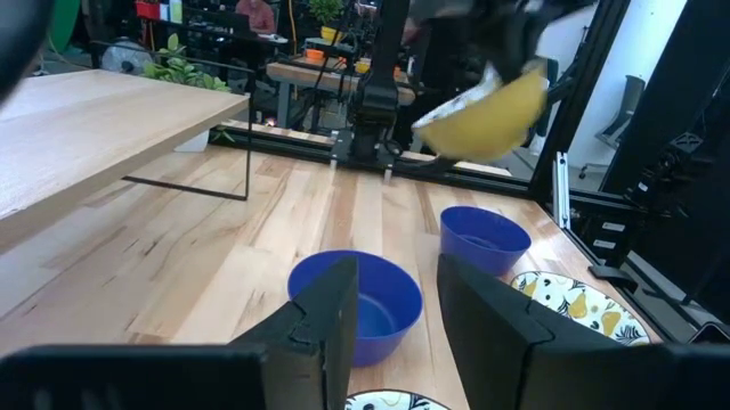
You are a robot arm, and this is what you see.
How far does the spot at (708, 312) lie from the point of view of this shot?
Depth: 217.4 cm.
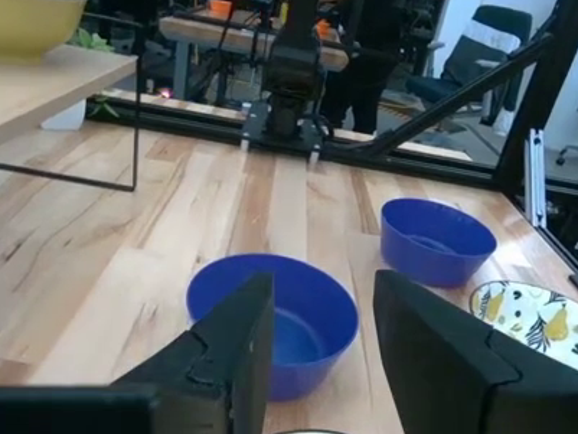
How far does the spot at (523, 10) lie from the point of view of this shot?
Depth: 349.9 cm.
